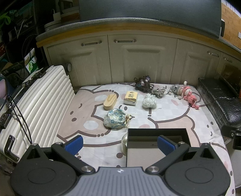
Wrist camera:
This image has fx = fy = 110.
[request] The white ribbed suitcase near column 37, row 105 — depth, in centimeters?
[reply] Approximately 33.0 centimeters
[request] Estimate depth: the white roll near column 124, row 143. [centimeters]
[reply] Approximately 37.2 centimeters
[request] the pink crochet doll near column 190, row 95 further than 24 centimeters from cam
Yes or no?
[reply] Yes
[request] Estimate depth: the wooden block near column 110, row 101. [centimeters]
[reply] Approximately 53.0 centimeters
